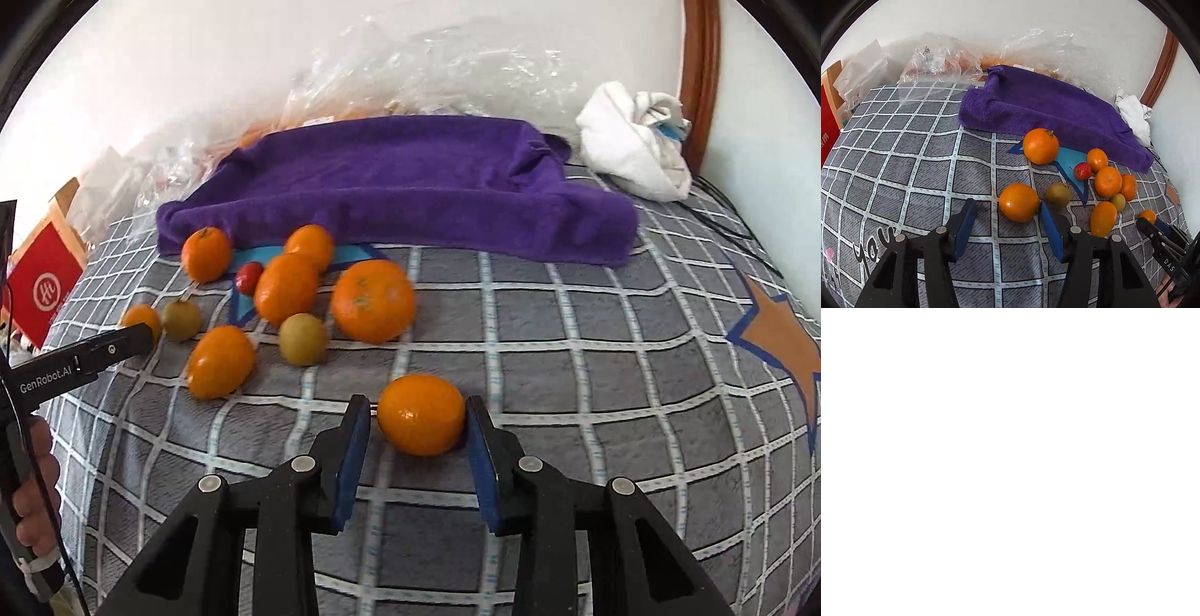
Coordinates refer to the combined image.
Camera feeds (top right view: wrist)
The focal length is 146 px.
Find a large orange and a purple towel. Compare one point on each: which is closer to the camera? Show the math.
Large orange: at (1018, 202), depth ~ 10.9 cm
Purple towel: at (1046, 109), depth ~ 24.9 cm
Compare the depths: 10.9 < 24.9
Closer: large orange
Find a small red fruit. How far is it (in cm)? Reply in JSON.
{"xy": [1082, 170], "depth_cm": 15.9}
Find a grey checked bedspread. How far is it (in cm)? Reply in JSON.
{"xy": [915, 170], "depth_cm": 12.8}
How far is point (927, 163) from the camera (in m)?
0.14
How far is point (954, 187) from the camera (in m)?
0.13
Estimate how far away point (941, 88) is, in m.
0.22
